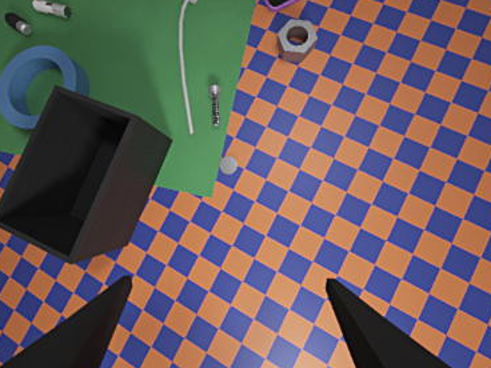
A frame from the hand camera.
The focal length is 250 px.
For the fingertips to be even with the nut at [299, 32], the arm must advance 23 centimetres.
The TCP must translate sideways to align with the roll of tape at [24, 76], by 27 centimetres to the left.
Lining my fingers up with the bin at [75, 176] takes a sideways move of 18 centimetres to the left.
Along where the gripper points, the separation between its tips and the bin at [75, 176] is 18 centimetres.
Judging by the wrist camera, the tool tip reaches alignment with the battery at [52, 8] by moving up.
